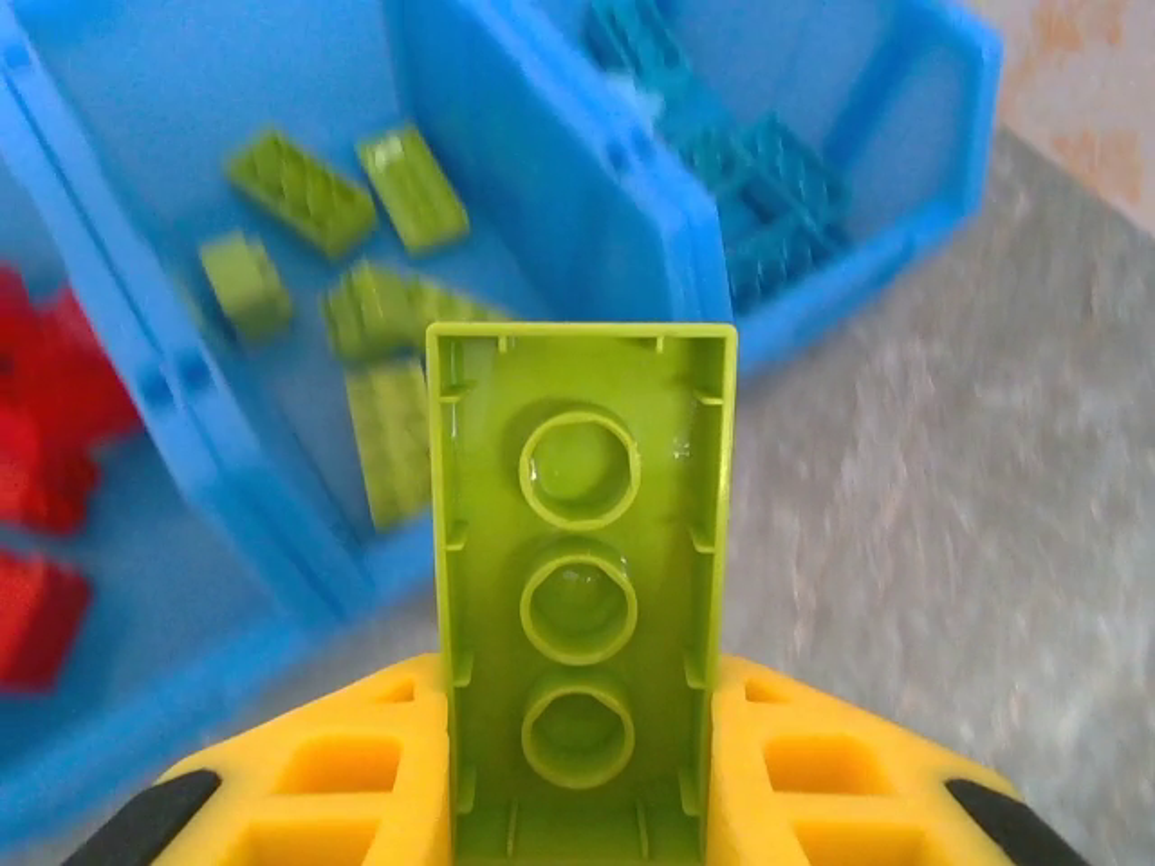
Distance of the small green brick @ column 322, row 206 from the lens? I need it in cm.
32.1 centimetres

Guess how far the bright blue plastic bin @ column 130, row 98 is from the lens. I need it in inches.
11.0 inches

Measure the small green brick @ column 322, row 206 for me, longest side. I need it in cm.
6.7 centimetres

